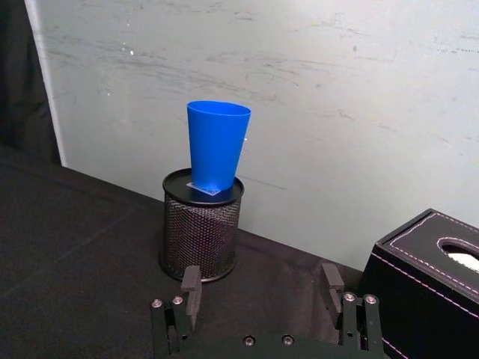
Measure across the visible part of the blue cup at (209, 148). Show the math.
Real size: about 5.1 cm
Endpoints: (189, 148), (242, 148)
Size in pixels = 242 - 189 = 53 px
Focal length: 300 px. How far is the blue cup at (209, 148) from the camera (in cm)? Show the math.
Depth = focal length * real size / size in pixels = 300 * 5.1 / 53 = 28.9 cm
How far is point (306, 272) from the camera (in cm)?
34.2
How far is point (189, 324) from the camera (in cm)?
12.9
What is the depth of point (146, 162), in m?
0.801
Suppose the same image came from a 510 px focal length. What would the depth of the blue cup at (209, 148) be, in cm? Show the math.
Depth = focal length * real size / size in pixels = 510 * 5.1 / 53 = 49.1 cm
